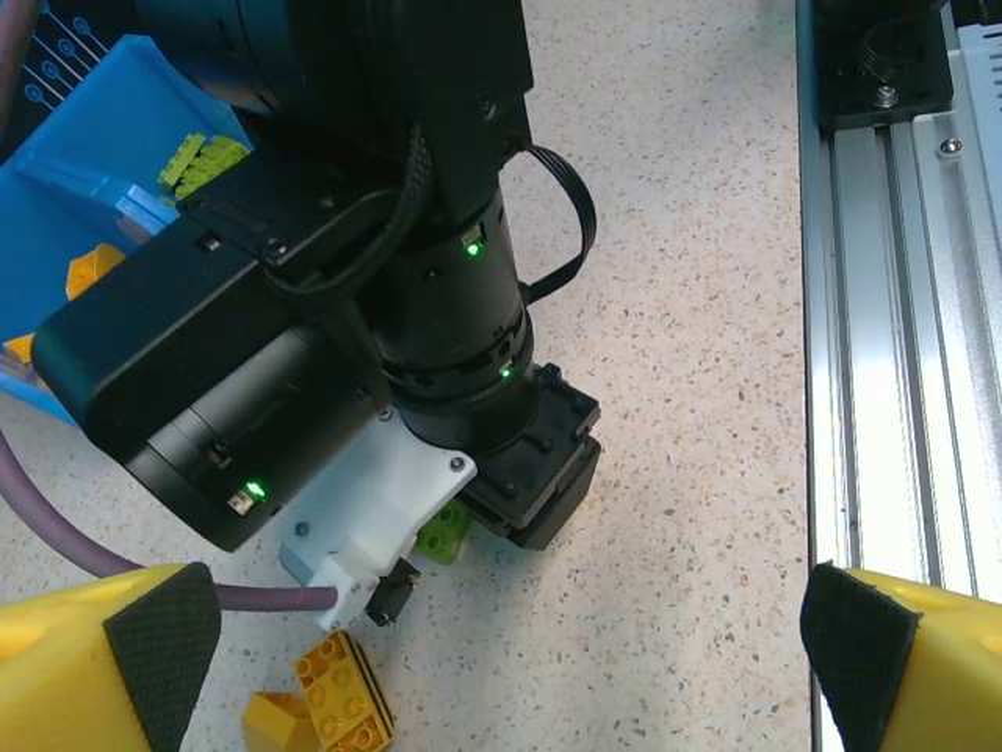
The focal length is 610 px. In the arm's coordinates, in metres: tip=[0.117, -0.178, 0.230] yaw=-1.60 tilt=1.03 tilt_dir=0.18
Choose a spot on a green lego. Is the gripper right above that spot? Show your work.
Green lego: pixel (440, 539)
Where the gripper would land: (674, 680)
Offset right in the image ≈ -0.113 m
Offset up in the image ≈ 0.070 m
Image right, in the arm's axes = (cos(yaw), sin(yaw)) = (cos(-1.60), sin(-1.60)) = (-0.029, -1.000)
Image up, in the arm's axes = (-sin(yaw), cos(yaw)) = (1.000, -0.029)
Move = offset right × image right + offset up × image up = -0.113 × (-0.029, -1.000) + 0.070 × (1.000, -0.029) = (0.073, 0.111) m
Goal = tip + move = (0.117, -0.178) + (0.073, 0.111) = (0.190, -0.067) m
Distance to move = √(0.073² + 0.111²) = 0.133 m
Lined up (within 0.02 m)? 0.133 ≥ 0.02, so no
